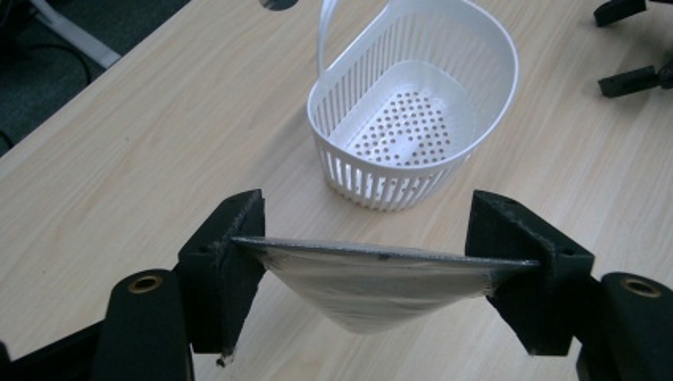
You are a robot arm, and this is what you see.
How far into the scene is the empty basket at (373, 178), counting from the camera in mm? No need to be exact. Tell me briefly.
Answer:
About 230 mm from the camera.
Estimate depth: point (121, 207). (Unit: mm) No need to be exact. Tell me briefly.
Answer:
About 313 mm from the camera.
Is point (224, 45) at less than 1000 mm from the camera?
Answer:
Yes
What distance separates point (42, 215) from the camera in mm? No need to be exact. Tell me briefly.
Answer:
Roughly 312 mm from the viewpoint.
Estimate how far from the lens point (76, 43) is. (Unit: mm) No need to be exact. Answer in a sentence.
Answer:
It's about 1239 mm away.
